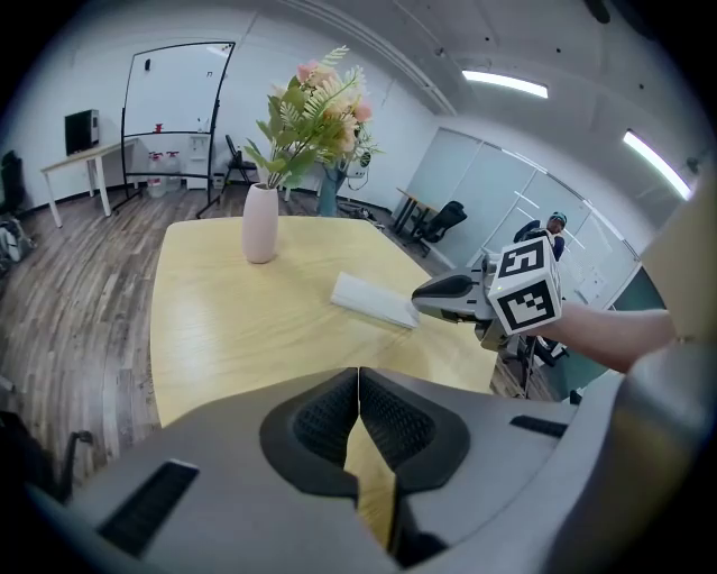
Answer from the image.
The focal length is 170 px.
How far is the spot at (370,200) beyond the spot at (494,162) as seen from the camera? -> That's about 1.42 m.
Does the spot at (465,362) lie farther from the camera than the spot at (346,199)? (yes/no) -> no
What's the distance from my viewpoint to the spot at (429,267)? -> Around 2.64 m.
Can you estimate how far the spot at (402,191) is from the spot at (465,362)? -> Around 3.04 m.
